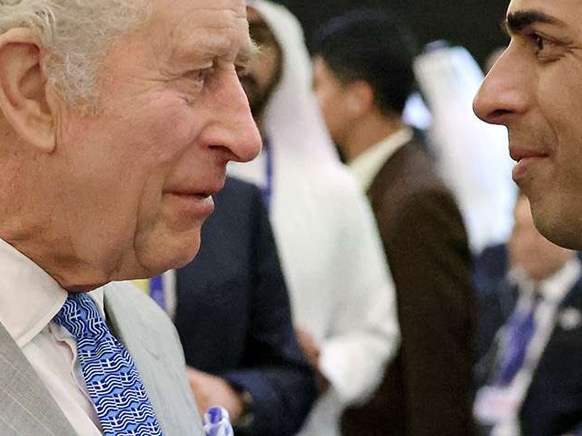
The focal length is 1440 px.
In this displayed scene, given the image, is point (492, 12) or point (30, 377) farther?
point (492, 12)

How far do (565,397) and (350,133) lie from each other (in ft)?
3.68

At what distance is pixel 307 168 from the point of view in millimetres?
3717

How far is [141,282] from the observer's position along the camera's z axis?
2838mm

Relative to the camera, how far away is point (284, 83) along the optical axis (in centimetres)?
359

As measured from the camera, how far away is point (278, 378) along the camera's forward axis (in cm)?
306

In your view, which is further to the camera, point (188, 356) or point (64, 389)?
point (188, 356)

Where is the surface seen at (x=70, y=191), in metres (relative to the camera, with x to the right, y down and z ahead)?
(-0.23, -0.03, 1.53)

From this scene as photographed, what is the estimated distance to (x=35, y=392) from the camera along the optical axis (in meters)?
1.47

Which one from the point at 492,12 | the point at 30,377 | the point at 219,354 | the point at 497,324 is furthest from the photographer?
the point at 497,324

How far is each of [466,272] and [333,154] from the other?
85cm

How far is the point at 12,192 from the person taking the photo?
1.54 metres

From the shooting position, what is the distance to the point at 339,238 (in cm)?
377

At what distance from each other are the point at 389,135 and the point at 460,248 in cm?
46

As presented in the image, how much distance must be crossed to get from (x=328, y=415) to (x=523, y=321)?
62.3 inches

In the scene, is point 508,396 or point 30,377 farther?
point 508,396

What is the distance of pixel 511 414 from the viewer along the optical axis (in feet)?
16.2

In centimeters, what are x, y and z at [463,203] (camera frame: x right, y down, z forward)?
(76, -6, 630)

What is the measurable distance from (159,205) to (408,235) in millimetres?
2896

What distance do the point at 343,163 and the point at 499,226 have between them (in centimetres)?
159

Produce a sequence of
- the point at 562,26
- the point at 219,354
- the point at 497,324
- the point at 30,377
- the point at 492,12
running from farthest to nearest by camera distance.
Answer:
the point at 497,324 → the point at 492,12 → the point at 219,354 → the point at 562,26 → the point at 30,377

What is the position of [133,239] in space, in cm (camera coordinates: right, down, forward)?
(-17, 2, 156)

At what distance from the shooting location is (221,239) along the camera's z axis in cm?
316
